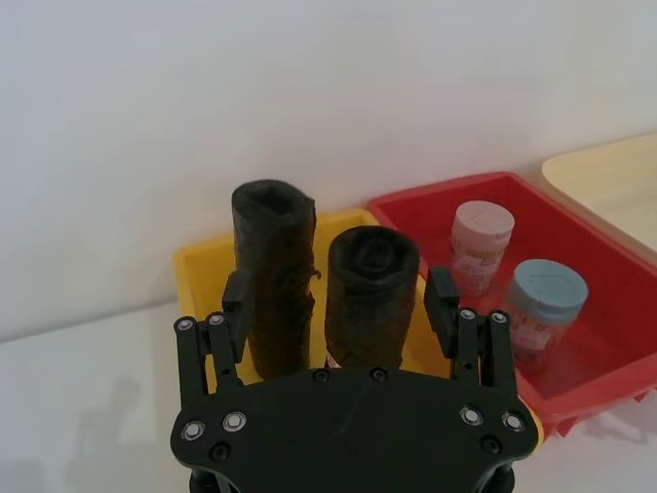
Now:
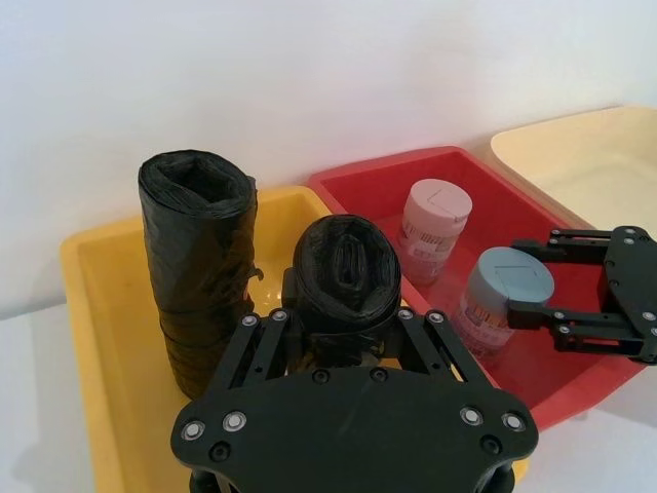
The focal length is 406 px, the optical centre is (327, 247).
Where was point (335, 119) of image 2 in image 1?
[388, 152]
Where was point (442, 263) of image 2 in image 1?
[489, 276]
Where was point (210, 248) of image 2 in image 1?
[279, 248]
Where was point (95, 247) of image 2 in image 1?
[198, 256]
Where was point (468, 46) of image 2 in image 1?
[510, 82]
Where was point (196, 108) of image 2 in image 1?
[274, 149]
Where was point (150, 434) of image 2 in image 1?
hidden
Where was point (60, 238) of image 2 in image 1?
[172, 251]
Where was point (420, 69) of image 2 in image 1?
[464, 105]
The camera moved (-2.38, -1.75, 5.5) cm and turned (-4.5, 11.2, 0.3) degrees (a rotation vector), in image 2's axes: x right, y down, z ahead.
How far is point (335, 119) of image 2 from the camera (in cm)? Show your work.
In image 1: (388, 152)
Lens distortion: small
Corrected for the turn = (388, 152) rotated by (4.5, -11.2, -0.3) degrees = (308, 119)
Shift in x = 308 - 335 = -27 px
Pixels from centre = 308 - 327 = -19 px
Depth = (focal length * move right - pixels from centre * move ahead) / shift = (406 * (-2.38) - (-19) * 5.5) / (-27) = (-966.28 - (-104.5)) / (-27) = -861.78 / (-27) = 31.9 cm
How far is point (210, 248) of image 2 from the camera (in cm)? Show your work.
In image 1: (279, 248)
Lens distortion: small
Corrected for the turn = (279, 248) rotated by (4.5, -11.2, -0.3) degrees = (195, 216)
Shift in y = 216 - 248 = -32 px
Pixels from centre = 216 - 247 = -31 px
Depth = (focal length * move down - pixels from centre * move ahead) / shift = (406 * (-1.75) - (-31) * 5.5) / (-32) = (-710.5 - (-170.5)) / (-32) = -540 / (-32) = 16.9 cm
